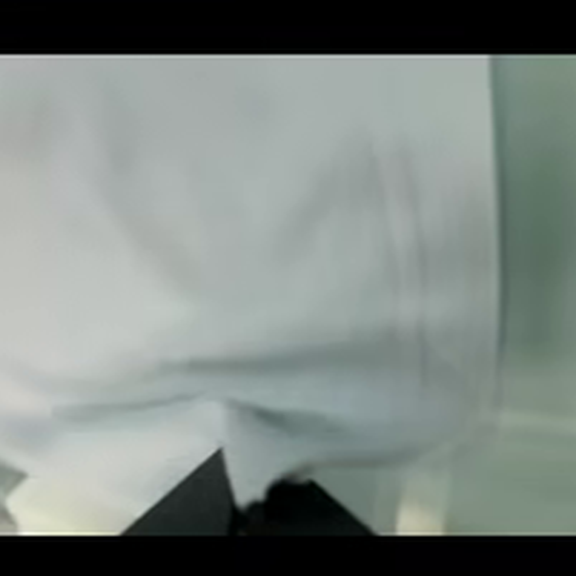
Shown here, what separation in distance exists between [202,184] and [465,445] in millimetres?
102

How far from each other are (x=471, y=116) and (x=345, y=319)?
6.4 centimetres

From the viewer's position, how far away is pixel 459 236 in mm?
152

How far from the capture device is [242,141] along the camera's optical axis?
0.542 ft

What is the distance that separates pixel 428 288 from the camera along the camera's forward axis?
163 mm

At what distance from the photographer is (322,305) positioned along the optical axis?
179mm

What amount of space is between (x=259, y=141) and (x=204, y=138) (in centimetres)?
1.6

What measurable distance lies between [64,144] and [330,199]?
8.5cm

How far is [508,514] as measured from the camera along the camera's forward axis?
0.618 feet

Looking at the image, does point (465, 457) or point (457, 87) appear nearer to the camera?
point (457, 87)

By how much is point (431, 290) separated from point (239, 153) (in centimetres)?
5.9

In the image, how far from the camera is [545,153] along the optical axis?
13.0 centimetres

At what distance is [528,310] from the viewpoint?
149 mm

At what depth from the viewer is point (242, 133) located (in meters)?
0.164

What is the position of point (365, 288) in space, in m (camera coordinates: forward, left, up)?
(0.171, -0.020, 0.000)

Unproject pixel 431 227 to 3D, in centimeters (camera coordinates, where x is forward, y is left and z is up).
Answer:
(15.4, -3.3, 1.4)

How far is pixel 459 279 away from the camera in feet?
0.518

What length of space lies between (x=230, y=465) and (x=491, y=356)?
7.2 centimetres

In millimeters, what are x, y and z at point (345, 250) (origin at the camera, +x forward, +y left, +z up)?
(168, -14, 9)
